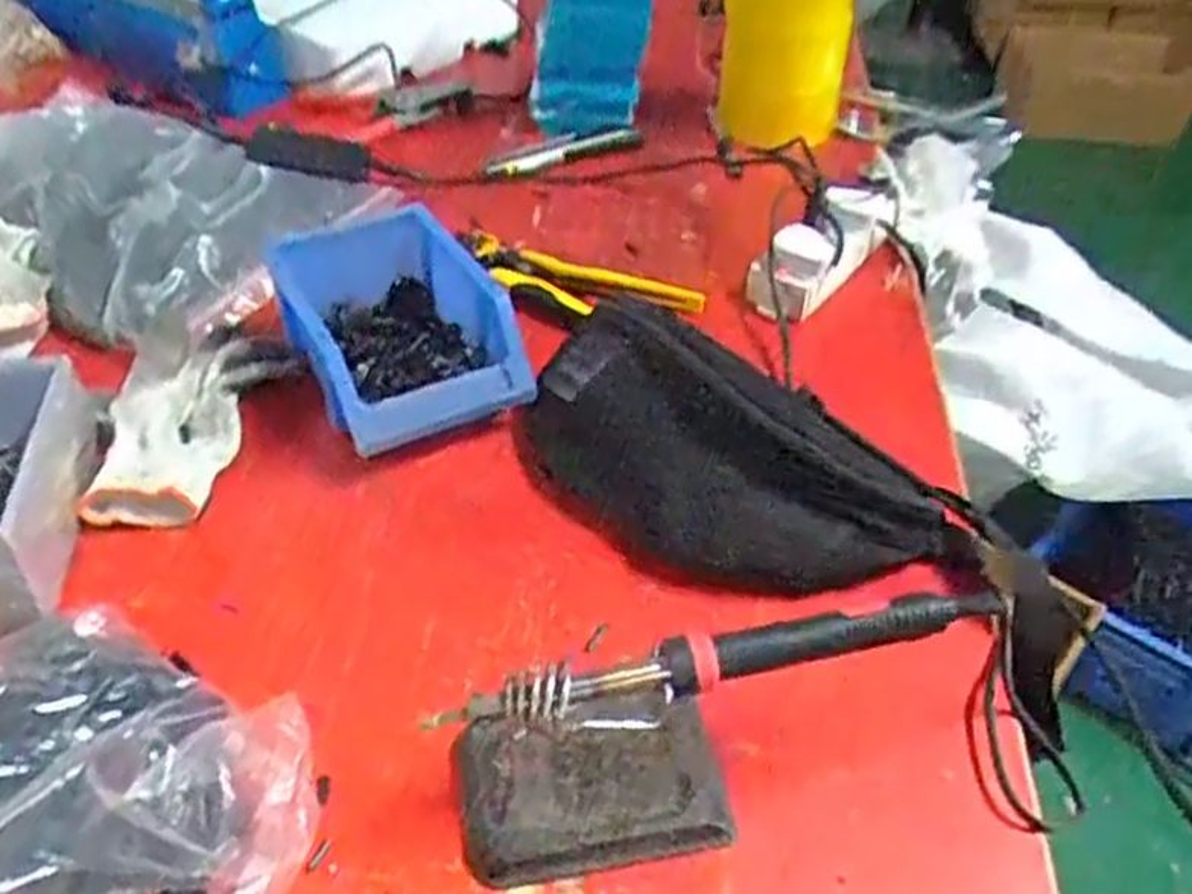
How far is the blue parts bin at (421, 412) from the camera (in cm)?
67.3
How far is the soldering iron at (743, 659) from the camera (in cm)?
42.4
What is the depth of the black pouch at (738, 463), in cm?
58.9
